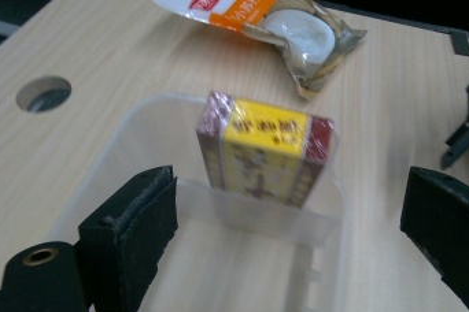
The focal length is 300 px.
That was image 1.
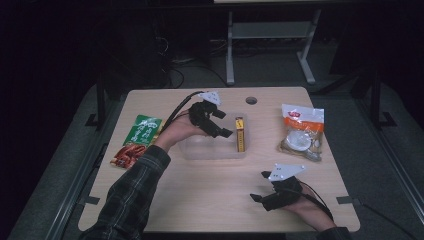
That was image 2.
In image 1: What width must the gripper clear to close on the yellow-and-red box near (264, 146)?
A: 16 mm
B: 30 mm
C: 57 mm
C: 57 mm
